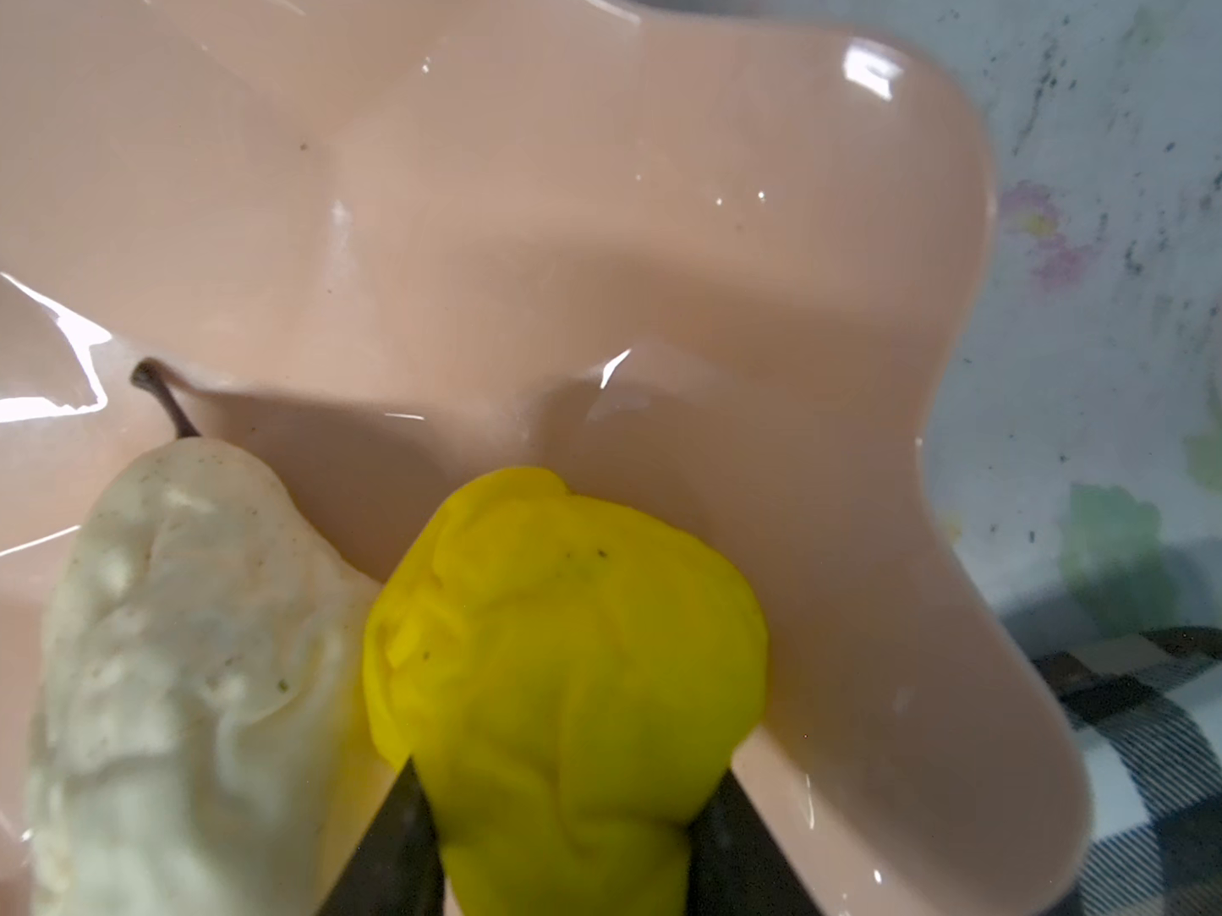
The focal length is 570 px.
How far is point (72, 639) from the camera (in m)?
0.10
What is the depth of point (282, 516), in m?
0.11
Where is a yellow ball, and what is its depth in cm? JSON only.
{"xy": [568, 643], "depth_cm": 7.7}
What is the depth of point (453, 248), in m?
0.11
